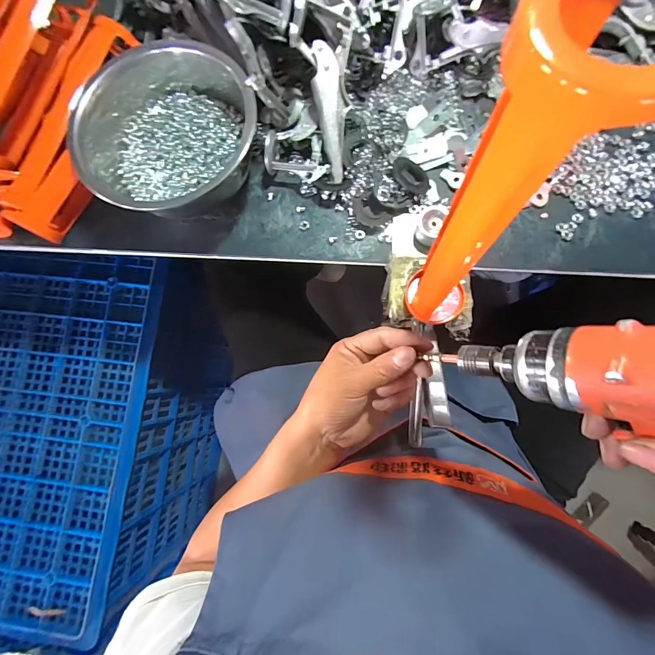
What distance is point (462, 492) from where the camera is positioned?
252mm

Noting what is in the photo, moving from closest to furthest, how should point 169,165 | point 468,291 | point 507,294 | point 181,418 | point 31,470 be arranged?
point 468,291
point 169,165
point 31,470
point 181,418
point 507,294

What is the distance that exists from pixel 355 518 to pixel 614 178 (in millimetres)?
433

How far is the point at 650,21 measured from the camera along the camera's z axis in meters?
0.341

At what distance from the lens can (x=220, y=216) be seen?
15.15 inches

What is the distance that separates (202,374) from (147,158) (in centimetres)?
58.7

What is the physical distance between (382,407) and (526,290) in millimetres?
841

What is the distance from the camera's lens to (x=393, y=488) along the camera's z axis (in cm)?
25.3

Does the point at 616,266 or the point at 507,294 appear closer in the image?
the point at 616,266

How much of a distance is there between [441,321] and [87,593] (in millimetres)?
669

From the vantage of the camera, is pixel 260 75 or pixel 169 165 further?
pixel 169 165

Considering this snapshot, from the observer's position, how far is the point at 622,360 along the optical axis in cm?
13.5

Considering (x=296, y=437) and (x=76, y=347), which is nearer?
(x=296, y=437)

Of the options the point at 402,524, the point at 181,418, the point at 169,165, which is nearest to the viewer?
the point at 402,524

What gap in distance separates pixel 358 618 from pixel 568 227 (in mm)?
399

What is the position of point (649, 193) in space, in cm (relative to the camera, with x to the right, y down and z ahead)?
(34.6, -14.4, 35.2)

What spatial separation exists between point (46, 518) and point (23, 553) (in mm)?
58

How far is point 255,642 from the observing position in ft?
0.574

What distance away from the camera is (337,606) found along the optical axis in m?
0.179

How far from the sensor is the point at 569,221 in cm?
35.3

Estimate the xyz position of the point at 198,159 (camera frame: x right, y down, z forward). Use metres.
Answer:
(-0.152, -0.196, 0.386)

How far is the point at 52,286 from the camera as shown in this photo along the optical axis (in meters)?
0.594

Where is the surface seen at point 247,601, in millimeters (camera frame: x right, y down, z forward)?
(-48, 163, 195)
